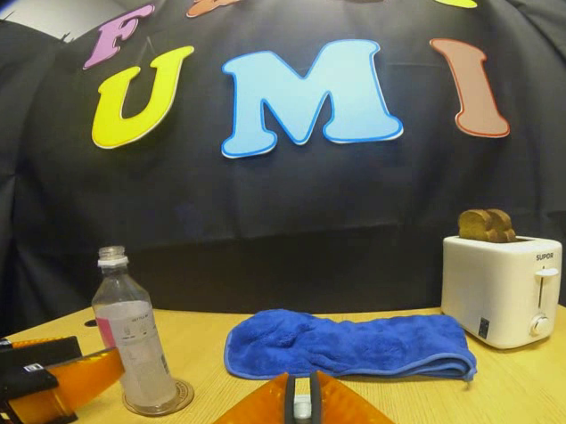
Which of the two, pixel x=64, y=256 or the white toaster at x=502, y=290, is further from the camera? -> Pixel x=64, y=256.
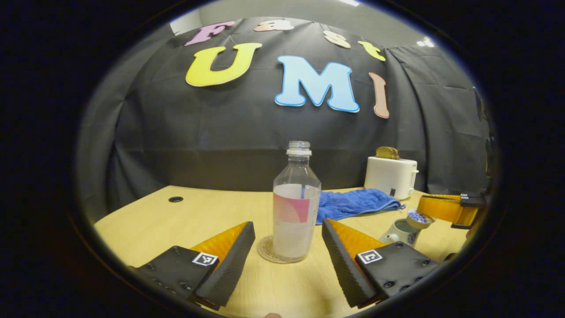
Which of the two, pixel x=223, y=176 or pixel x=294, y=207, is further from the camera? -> Pixel x=223, y=176.
